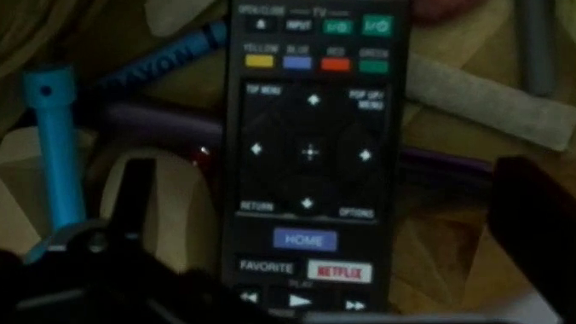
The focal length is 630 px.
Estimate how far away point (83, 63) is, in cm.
20.1
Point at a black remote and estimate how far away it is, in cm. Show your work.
Location: (318, 44)
Opposite edges: (225, 152), (395, 157)
Apparent size = √((395 − 225)² + (157 − 152)²) = 170 px
Physical size ≈ 4.5 cm
Depth = focal length × physical size / apparent size = 630 × 4.5 / 170 = 16.7 cm
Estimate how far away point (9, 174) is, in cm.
18.7
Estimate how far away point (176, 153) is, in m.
0.197
